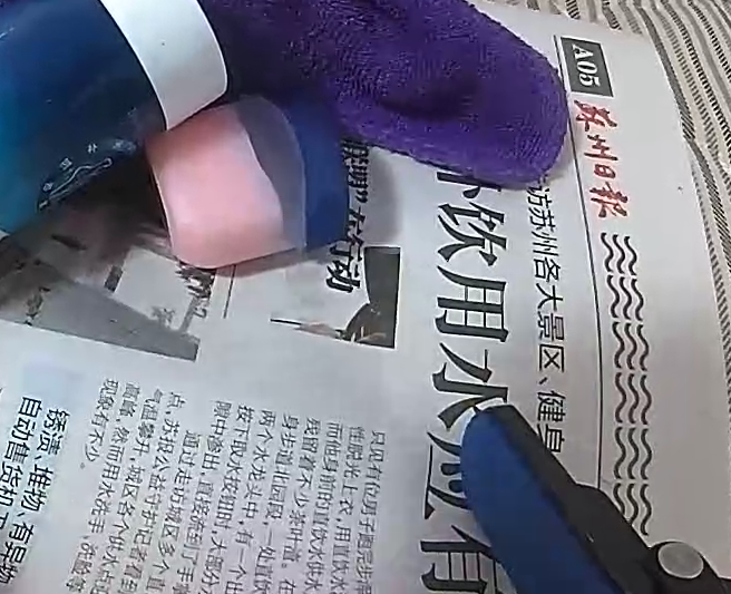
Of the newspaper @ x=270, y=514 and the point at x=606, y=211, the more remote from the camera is the point at x=606, y=211.
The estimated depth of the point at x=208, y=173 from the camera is 11.9 cm.
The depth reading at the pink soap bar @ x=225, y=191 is 11.9 cm.
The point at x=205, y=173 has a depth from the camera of 11.9 cm.
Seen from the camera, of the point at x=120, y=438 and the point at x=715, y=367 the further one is the point at x=715, y=367.
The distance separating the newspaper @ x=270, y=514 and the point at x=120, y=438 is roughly 2.8 cm.
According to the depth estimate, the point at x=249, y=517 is 10.7 cm from the camera.
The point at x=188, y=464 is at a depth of 10.9 cm.
